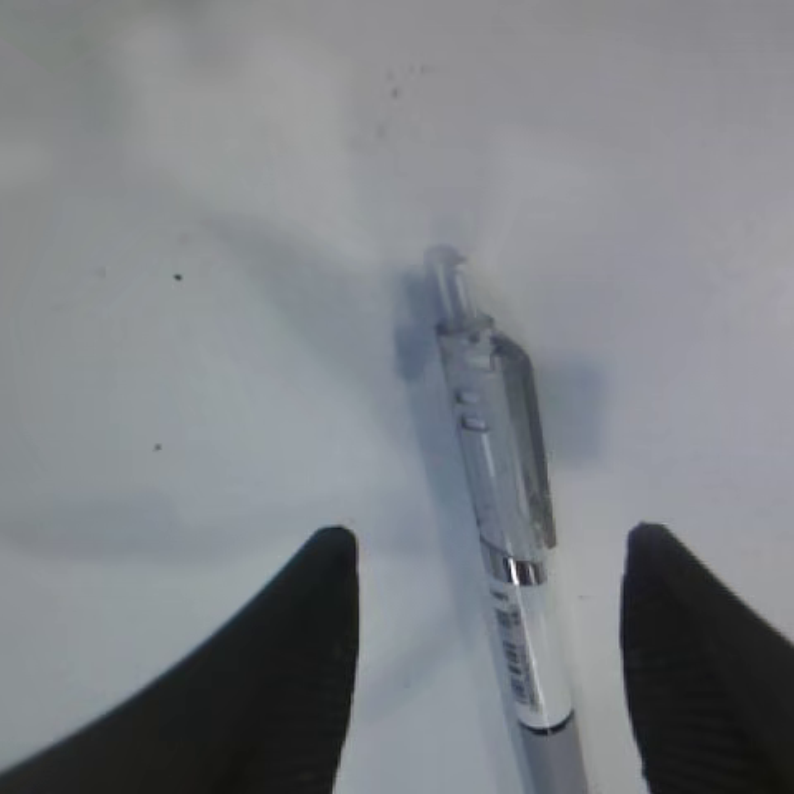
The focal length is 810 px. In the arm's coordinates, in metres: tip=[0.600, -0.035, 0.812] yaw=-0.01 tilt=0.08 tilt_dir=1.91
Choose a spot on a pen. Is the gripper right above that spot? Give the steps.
Pen: at (488, 373)
Where the gripper would land: (495, 496)
Gap right in the image ~ -0.001 m
Gap up in the image ~ 0.023 m
Image right, in the arm's axes = (cos(yaw), sin(yaw)) = (cos(-0.01), sin(-0.01)) = (1.000, -0.010)
Image up, in the arm's axes = (-sin(yaw), cos(yaw)) = (0.010, 1.000)
Move = gap right * image right + gap up * image up = -0.001 * (1.000, -0.010) + 0.023 * (0.010, 1.000) = (-0.001, 0.023) m
Target = tip + move = (0.600, -0.035) + (-0.001, 0.023) = (0.599, -0.012) m
Length of the move = sqrt((-0.001)**2 + 0.023**2) = 0.023 m
Lined up (within 0.02 m)? 0.023 >= 0.02, so no
